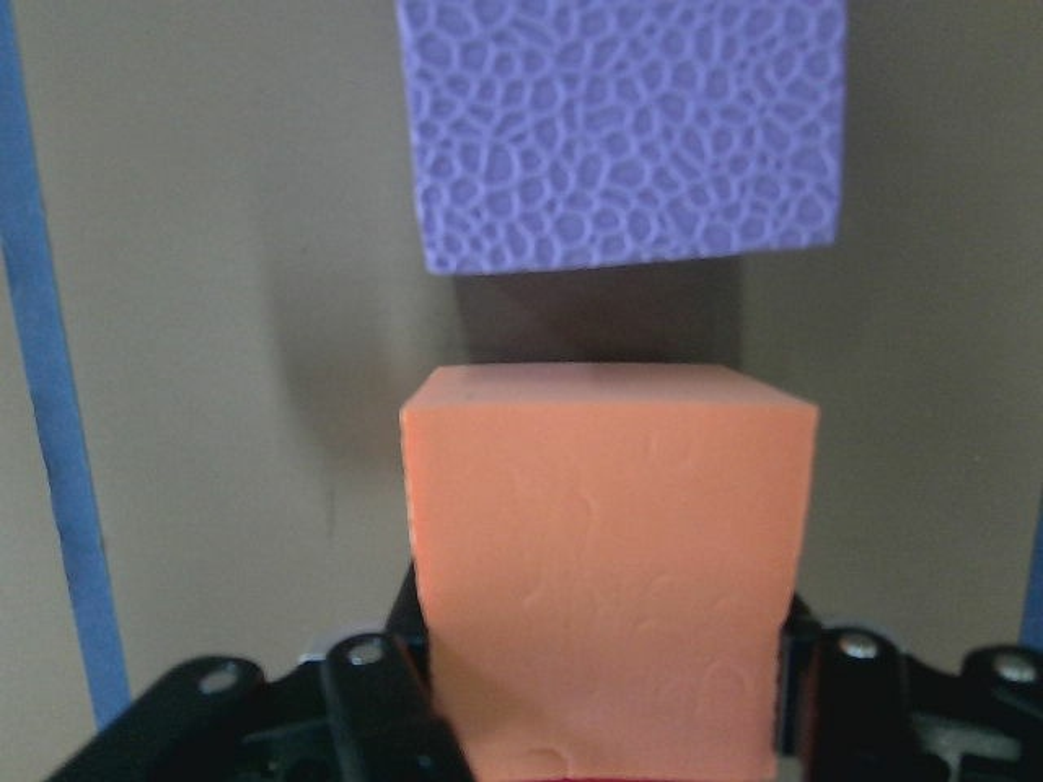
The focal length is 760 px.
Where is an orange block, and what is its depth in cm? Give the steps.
Position in the image: (607, 512)
Edges: (418, 572), (794, 572)
Apparent size = 794 - 418 = 376 px
Real size: about 5.9 cm
Distance = focal length * real size / apparent size = 760 * 5.9 / 376 = 11.9 cm
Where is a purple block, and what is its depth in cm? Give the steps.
Position in the image: (589, 131)
Edges: (413, 136), (841, 136)
Apparent size = 841 - 413 = 428 px
Real size: about 5.8 cm
Distance = focal length * real size / apparent size = 760 * 5.8 / 428 = 10.3 cm
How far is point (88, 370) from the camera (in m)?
0.17
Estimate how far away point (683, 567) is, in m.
0.12
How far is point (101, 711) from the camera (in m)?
0.19
